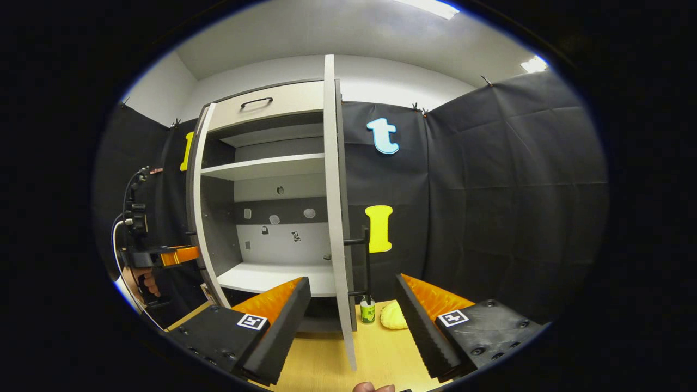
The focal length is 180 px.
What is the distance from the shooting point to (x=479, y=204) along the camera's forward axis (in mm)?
705

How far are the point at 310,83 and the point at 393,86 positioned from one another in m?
0.914

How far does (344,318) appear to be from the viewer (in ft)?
0.653

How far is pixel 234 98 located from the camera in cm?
38.8

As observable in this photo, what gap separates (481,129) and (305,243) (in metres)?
1.078

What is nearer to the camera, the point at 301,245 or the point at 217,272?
the point at 217,272

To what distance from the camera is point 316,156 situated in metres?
0.443

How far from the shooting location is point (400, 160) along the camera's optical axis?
0.996 m

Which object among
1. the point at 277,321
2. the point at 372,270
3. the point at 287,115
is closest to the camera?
the point at 277,321

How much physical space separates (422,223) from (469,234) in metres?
0.328

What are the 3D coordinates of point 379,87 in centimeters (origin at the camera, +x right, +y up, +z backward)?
(21.8, 92.0, -100.0)

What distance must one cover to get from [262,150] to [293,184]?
233 mm

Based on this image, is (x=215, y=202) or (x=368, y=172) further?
(x=368, y=172)

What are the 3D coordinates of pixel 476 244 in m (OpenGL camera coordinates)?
(0.658, -0.262, -0.705)

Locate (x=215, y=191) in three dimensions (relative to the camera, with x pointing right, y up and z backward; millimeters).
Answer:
(-515, 37, -527)

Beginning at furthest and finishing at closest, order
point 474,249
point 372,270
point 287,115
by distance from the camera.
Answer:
point 372,270 > point 474,249 > point 287,115

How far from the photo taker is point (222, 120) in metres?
0.383

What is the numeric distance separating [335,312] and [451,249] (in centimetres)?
74.3

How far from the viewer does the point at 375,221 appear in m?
0.966

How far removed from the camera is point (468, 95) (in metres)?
0.633

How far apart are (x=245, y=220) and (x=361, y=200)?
0.611m

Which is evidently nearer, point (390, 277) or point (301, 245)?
point (301, 245)

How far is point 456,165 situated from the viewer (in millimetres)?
838
